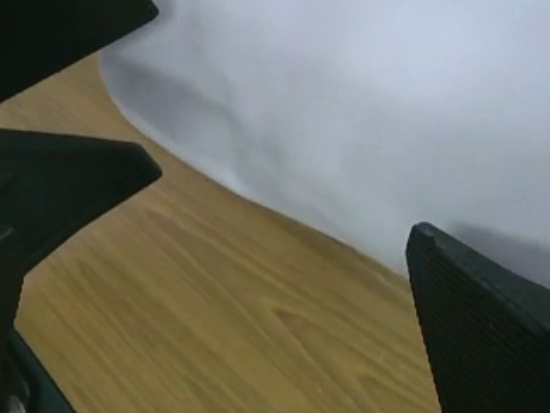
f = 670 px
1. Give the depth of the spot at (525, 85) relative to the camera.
17.0 cm.
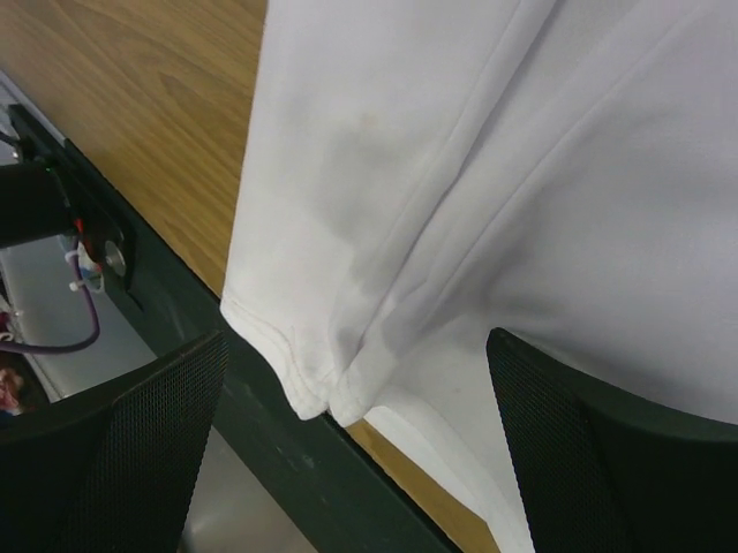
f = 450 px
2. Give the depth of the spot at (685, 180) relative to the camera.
11.0 cm.
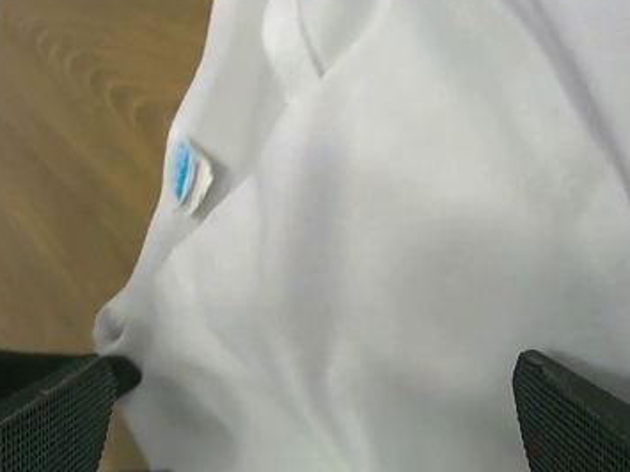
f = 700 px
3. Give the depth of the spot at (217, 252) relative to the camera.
24.8 cm.
